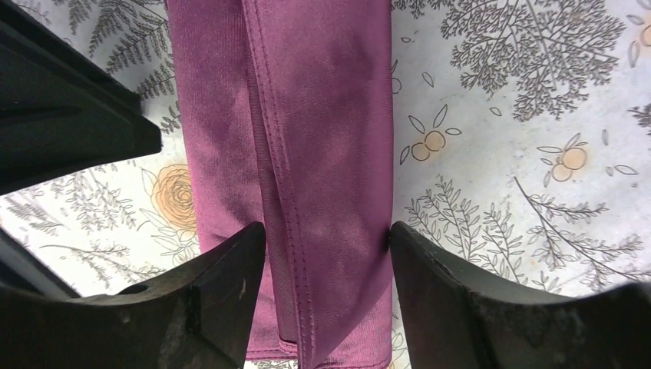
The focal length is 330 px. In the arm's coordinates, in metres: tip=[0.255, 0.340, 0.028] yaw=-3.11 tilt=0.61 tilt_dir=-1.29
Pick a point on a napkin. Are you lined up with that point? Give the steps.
Napkin: at (307, 115)
Going straight down, the gripper lands at: (326, 229)
Error right in the picture ~ -0.007 m
Error up in the picture ~ 0.050 m
Picture right, in the arm's axes = (cos(yaw), sin(yaw)) = (cos(-3.11), sin(-3.11)) = (-1.000, -0.032)
Picture up, in the arm's axes = (-sin(yaw), cos(yaw)) = (0.032, -1.000)
Move = error right * picture right + error up * picture up = -0.007 * (-1.000, -0.032) + 0.050 * (0.032, -1.000) = (0.009, -0.050) m
Goal = tip + move = (0.255, 0.340) + (0.009, -0.050) = (0.264, 0.290) m
Distance to move = sqrt(0.009**2 + (-0.050)**2) = 0.051 m
Lined up (within 0.02 m)? 0.051 >= 0.02, so no
